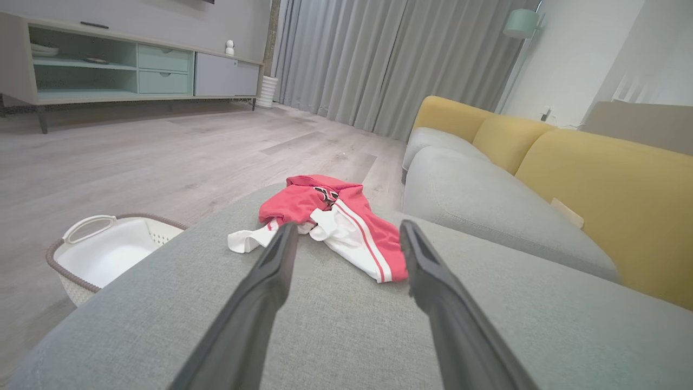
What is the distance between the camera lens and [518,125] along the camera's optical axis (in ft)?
5.86

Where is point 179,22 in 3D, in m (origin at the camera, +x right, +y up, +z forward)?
(-1.378, 1.519, 2.096)

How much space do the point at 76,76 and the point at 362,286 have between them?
207.0 centimetres

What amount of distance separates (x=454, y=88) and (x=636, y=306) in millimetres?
3649

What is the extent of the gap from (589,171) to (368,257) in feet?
3.84

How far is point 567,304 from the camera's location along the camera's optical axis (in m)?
0.37

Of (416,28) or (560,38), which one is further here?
(416,28)

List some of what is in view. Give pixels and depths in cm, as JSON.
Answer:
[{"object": "garment", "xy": [335, 222], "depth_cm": 35.5}]

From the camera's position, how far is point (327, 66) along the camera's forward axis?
3.70 metres

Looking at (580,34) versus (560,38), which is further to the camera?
(560,38)

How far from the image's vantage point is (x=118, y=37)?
56.09 inches

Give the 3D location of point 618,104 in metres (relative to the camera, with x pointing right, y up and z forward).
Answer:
(1.499, 0.565, 1.382)

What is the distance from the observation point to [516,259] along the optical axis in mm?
465

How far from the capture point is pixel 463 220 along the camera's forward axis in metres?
0.72

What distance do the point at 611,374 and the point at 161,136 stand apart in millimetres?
2046

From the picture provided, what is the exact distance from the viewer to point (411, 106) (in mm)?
3675

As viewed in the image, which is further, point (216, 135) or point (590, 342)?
point (216, 135)

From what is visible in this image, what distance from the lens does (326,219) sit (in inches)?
13.86
